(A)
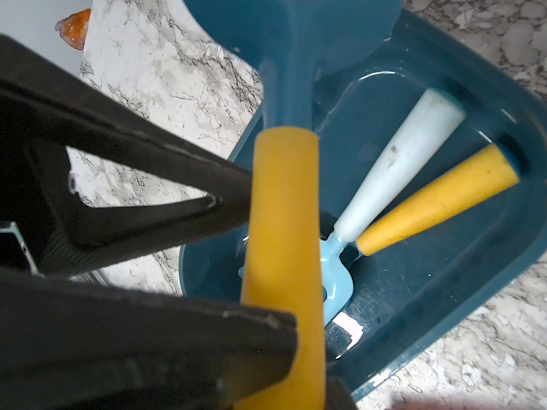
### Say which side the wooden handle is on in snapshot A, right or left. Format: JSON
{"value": "right"}

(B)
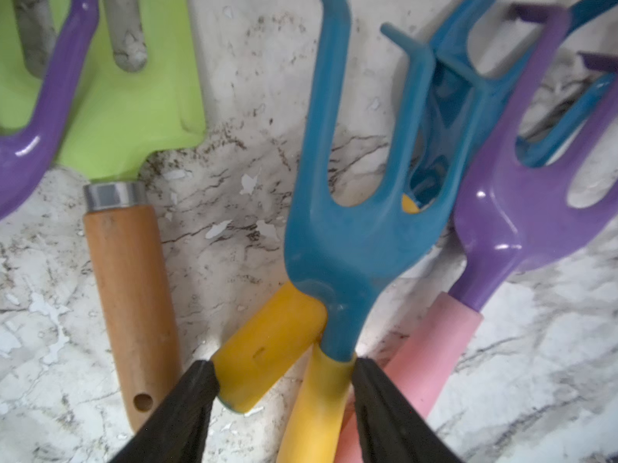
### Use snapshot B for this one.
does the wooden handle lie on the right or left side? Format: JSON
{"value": "left"}

